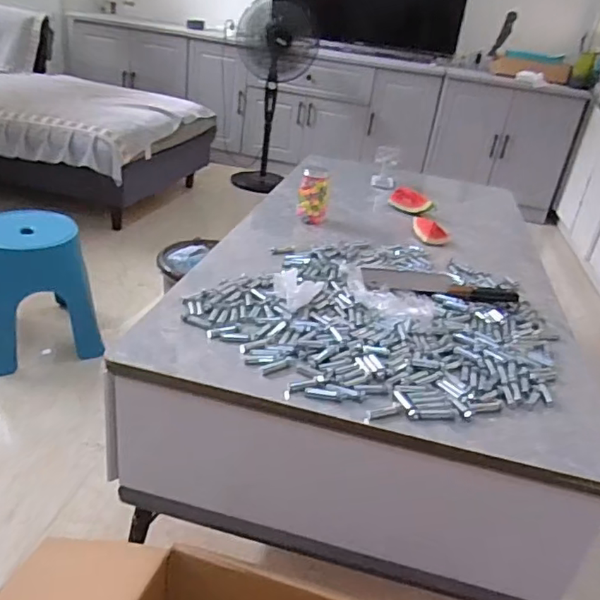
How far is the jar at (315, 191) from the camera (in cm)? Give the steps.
Endpoints: (315, 166), (312, 224)
True span ~ 14.2 cm
Span in pixels = sqrt((315 - 312)**2 + (224 - 166)**2) = 58 px
Focal length ~ 560 px
Depth = focal length * true span / span in pixels = 560 * 14.2 / 58 = 137.1 cm
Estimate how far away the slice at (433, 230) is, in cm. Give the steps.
Endpoints: (413, 217), (444, 245)
True span ~ 10.0 cm
Span in pixels = sqrt((444 - 413)**2 + (245 - 217)**2) = 42 px
Depth = focal length * true span / span in pixels = 560 * 10.0 / 42 = 133.3 cm
